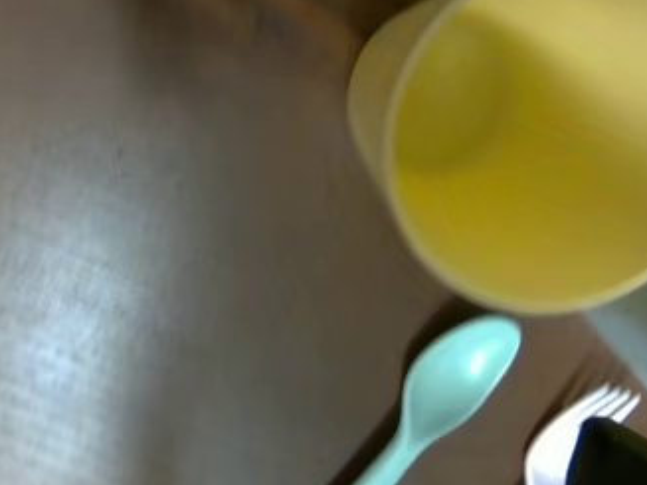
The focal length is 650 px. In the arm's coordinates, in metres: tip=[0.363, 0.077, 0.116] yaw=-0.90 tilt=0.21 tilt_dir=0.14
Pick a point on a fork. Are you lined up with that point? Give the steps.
Fork: pixel (612, 402)
Going straight down, the gripper lands at: (210, 224)
Error right in the picture ≈ 0.159 m
Error up in the picture ≈ -0.076 m
Picture right, in the arm's axes = (cos(yaw), sin(yaw)) = (cos(-0.90), sin(-0.90)) = (0.622, -0.783)
Picture up, in the arm's axes = (-sin(yaw), cos(yaw)) = (0.783, 0.622)
Move = error right × picture right + error up × picture up = 0.159 × (0.622, -0.783) + (-0.076) × (0.783, 0.622) = (0.039, -0.172) m
Goal = tip + move = (0.363, 0.077) + (0.039, -0.172) = (0.402, -0.095) m
Distance to move = √(0.039² + (-0.172)²) = 0.176 m
Lined up (within 0.02 m)? 0.176 ≥ 0.02, so no
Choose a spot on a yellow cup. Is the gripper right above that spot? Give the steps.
Yellow cup: pixel (551, 96)
Going straight down, the gripper lands at: (210, 224)
Error right in the picture ≈ 0.099 m
Error up in the picture ≈ 0.045 m
Picture right, in the arm's axes = (cos(yaw), sin(yaw)) = (cos(-0.90), sin(-0.90)) = (0.622, -0.783)
Picture up, in the arm's axes = (-sin(yaw), cos(yaw)) = (0.783, 0.622)
Move = error right × picture right + error up × picture up = 0.099 × (0.622, -0.783) + 0.045 × (0.783, 0.622) = (0.097, -0.050) m
Goal = tip + move = (0.363, 0.077) + (0.097, -0.050) = (0.460, 0.027) m
Distance to move = √(0.097² + (-0.050)²) = 0.109 m
Lined up (within 0.02 m)? 0.109 ≥ 0.02, so no
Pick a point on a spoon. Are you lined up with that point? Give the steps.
Spoon: pixel (458, 371)
Going straight down, the gripper lands at: (210, 224)
Error right in the picture ≈ 0.090 m
Error up in the picture ≈ -0.054 m
Picture right, in the arm's axes = (cos(yaw), sin(yaw)) = (cos(-0.90), sin(-0.90)) = (0.622, -0.783)
Picture up, in the arm's axes = (-sin(yaw), cos(yaw)) = (0.783, 0.622)
Move = error right × picture right + error up × picture up = 0.090 × (0.622, -0.783) + (-0.054) × (0.783, 0.622) = (0.014, -0.104) m
Goal = tip + move = (0.363, 0.077) + (0.014, -0.104) = (0.377, -0.027) m
Distance to move = √(0.014² + (-0.104)²) = 0.105 m
Lined up (within 0.02 m)? 0.105 ≥ 0.02, so no
